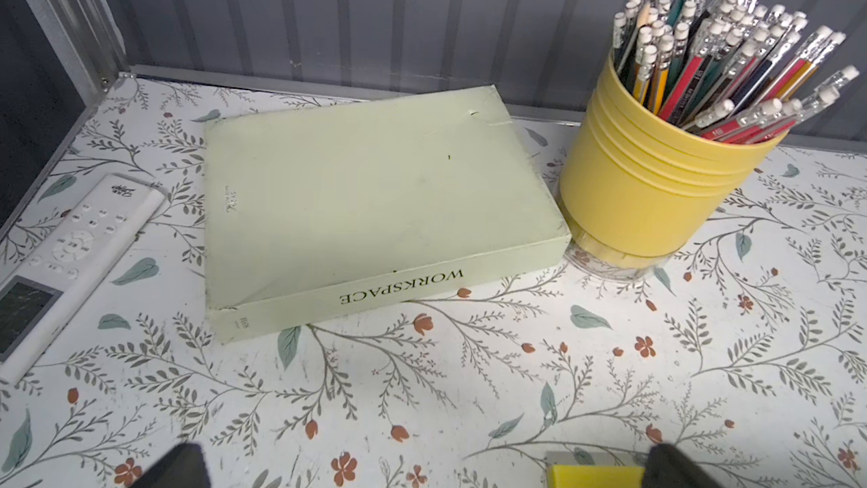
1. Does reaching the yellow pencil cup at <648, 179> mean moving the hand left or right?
right
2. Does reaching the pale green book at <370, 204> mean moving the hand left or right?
left
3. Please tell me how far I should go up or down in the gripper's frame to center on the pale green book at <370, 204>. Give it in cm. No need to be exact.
down: 7
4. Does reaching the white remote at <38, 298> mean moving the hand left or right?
left
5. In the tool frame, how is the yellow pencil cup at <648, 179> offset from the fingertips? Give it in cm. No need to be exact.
right: 15, down: 3 and forward: 21
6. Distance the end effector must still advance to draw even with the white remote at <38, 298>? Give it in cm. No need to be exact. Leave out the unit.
19
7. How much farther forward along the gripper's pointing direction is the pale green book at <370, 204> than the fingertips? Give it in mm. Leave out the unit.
258
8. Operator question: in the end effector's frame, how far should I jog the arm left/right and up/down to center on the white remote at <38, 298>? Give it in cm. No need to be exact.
left: 26 and down: 11
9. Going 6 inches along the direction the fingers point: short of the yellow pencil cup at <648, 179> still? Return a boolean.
true
